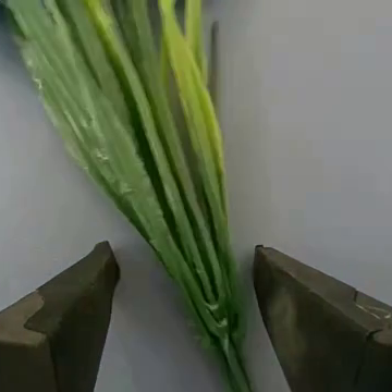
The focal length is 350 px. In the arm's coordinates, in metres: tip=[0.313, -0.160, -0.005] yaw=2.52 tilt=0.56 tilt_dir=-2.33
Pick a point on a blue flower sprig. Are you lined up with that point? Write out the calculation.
Blue flower sprig: at (149, 163)
Going straight down, the gripper lands at: (185, 260)
Offset right in the image ≈ -0.012 m
Offset up in the image ≈ 0.028 m
Image right, in the arm's axes = (cos(yaw), sin(yaw)) = (cos(2.52), sin(2.52)) = (-0.813, 0.582)
Image up, in the arm's axes = (-sin(yaw), cos(yaw)) = (-0.582, -0.813)
Move = offset right × image right + offset up × image up = -0.012 × (-0.813, 0.582) + 0.028 × (-0.582, -0.813) = (-0.007, -0.030) m
Goal = tip + move = (0.313, -0.160) + (-0.007, -0.030) = (0.306, -0.190) m
Distance to move = √((-0.007)² + (-0.030)²) = 0.031 m
Lined up (within 0.02 m)? 0.031 ≥ 0.02, so no
